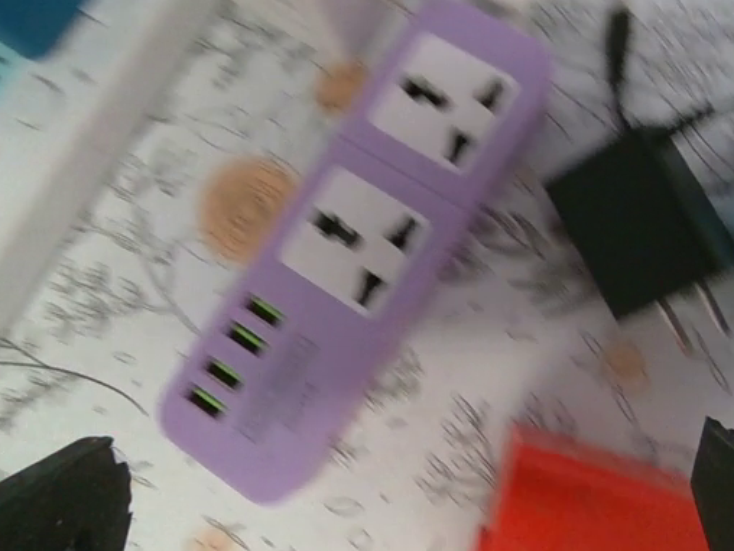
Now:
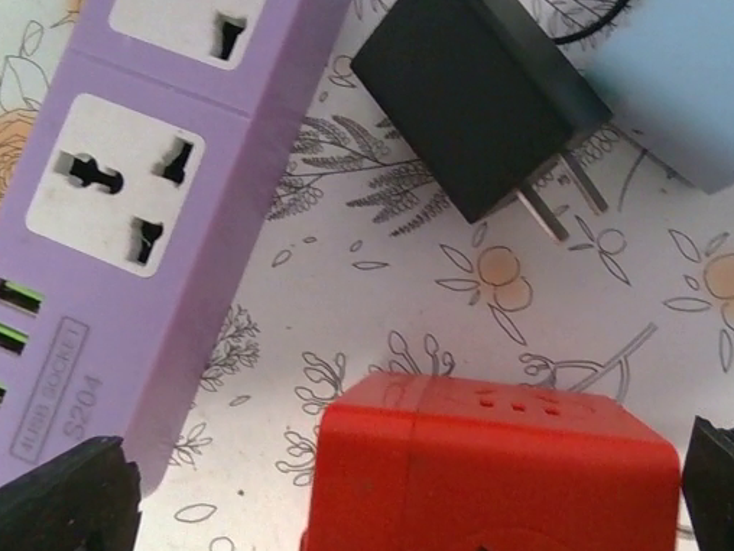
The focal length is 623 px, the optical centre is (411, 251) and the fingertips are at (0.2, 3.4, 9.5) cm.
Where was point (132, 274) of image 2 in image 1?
[358, 313]
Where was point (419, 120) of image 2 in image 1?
[591, 235]
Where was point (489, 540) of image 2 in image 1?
out of view
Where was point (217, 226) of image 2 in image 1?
[425, 288]
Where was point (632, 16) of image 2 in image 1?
out of view
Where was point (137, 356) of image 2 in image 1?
[350, 376]
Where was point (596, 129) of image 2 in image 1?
[728, 266]
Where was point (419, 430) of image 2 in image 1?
[590, 477]
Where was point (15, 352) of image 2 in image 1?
[253, 353]
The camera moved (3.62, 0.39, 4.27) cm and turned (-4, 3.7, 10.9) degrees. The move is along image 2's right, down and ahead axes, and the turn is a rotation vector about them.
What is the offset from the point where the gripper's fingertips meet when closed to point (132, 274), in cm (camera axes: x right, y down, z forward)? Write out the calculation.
Match in image 1: (358, 313)
Lens distortion: small
With the camera's turn undone = (358, 313) rotated by (4, -3.7, -10.9) degrees = (326, 283)
Shift in x = 326 - 132 = 194 px
Pixels from centre = 326 - 411 = -85 px
Depth = (focal length · move right - pixels from centre · move ahead) / shift = (623 · 3.62 - (-85) · 4.27) / 194 = (2255.26 - (-362.95)) / 194 = 2618.21 / 194 = 13.5 cm
Right of the camera = (x - centre x) · depth / focal length = (132 - 411) · 13.5 / 623 = -6.0 cm
Down from the camera = (y - centre y) · depth / focal length = (274 - 251) · 13.5 / 623 = 0.5 cm
Offset = (right, down, depth) - fingertips = (-6.0, 0.5, 13.5) - (0.2, 3.4, 9.5) = (-6.2, -2.9, 4.0) cm
If I closed now, would that point be between the fingertips? no
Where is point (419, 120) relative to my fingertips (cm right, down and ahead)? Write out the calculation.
Match in image 1: (591, 235)
Lens distortion: small
With the camera's turn undone = (591, 235) rotated by (4, -3.7, -10.9) degrees = (539, 162)
Shift in x = 539 - 419 = 120 px
Pixels from centre = 539 - 411 = 128 px
Depth = (focal length · move right - pixels from centre · move ahead) / shift = (623 · 3.62 - 128 · 4.27) / 120 = (2255.26 - 546.56) / 120 = 1708.7 / 120 = 14.2 cm
Right of the camera = (x - centre x) · depth / focal length = (419 - 411) · 14.2 / 623 = 0.2 cm
Down from the camera = (y - centre y) · depth / focal length = (120 - 251) · 14.2 / 623 = -3.0 cm
Offset = (right, down, depth) - fingertips = (0.2, -3.0, 14.2) - (0.2, 3.4, 9.5) = (0.0, -6.4, 4.7) cm
If I closed now, would that point be between the fingertips? no
